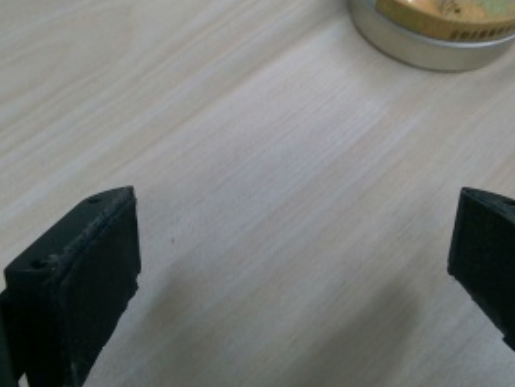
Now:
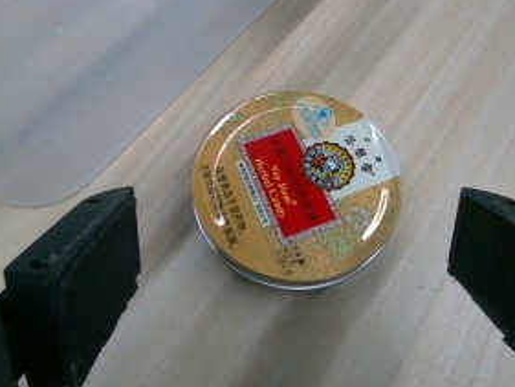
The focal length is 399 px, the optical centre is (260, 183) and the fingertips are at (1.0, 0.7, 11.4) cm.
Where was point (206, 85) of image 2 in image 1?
out of view
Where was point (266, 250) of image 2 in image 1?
out of view
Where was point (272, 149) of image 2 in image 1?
out of view
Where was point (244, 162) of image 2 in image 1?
out of view
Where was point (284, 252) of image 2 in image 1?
[442, 2]
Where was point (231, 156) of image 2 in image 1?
out of view
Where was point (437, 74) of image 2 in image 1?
out of view
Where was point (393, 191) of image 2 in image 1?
out of view
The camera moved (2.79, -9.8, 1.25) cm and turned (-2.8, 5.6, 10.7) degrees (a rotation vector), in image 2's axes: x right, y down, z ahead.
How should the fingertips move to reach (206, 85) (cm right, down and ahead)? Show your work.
Same point in image 1: out of view, so can't triangulate
Estimated depth ≈ 17.8 cm
Right of the camera = (x − centre x) × depth / focal length = (206 − 260) × 17.8 / 399 = -2.4 cm
Down from the camera = (y − centre y) × depth / focal length = (85 − 183) × 17.8 / 399 = -4.4 cm
Offset = (right, down, depth) − fingertips = (-2.4, -4.4, 17.8) − (1.0, 0.7, 11.4) = (-3.4, -5.1, 6.4) cm
If I closed now, would that point be between the fingertips? no
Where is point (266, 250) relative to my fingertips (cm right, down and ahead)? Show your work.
Same point in image 1: out of view, so can't triangulate
Estimated depth ≈ 12.3 cm
Right of the camera = (x − centre x) × depth / focal length = (266 − 260) × 12.3 / 399 = 0.2 cm
Down from the camera = (y − centre y) × depth / focal length = (250 − 183) × 12.3 / 399 = 2.1 cm
Offset = (right, down, depth) − fingertips = (0.2, 2.1, 12.3) − (1.0, 0.7, 11.4) = (-0.8, 1.4, 0.9) cm
If I closed now, would that point be between the fingertips? maybe
